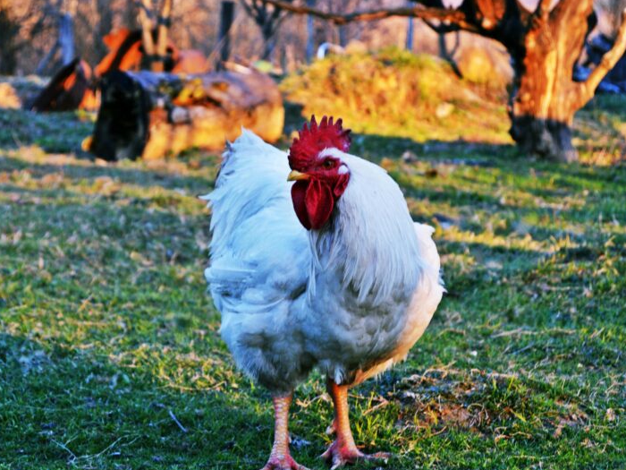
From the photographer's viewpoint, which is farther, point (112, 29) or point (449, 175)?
point (112, 29)

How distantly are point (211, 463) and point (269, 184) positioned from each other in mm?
1520

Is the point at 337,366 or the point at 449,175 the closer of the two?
the point at 337,366

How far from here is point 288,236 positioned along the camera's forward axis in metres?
4.00

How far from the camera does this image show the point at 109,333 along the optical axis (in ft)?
20.1

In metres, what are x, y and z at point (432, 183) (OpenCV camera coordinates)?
(1.47, -0.64, 10.62)

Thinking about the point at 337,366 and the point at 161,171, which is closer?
the point at 337,366

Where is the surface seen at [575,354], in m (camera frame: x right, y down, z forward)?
(1.74, 0.79, 5.71)

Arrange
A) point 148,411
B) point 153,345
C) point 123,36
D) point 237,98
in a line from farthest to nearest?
point 123,36 → point 237,98 → point 153,345 → point 148,411

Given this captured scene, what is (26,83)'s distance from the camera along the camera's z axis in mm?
18435

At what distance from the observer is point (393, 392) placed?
5.04m

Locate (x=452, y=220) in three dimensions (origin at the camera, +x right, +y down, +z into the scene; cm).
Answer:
(148, -15, 911)

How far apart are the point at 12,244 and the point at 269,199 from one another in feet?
14.0

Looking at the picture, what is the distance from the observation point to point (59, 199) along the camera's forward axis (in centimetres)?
995

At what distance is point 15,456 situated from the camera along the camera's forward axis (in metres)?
4.20

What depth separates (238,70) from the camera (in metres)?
17.7

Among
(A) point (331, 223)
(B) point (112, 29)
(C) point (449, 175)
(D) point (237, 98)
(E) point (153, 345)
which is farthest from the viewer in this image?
(B) point (112, 29)

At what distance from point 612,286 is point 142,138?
25.7ft

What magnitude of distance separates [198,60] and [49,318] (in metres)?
12.5

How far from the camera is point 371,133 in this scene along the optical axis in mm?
13886

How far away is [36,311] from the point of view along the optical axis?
6332 millimetres

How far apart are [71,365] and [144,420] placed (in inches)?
38.1

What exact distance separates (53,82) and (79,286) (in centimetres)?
1103
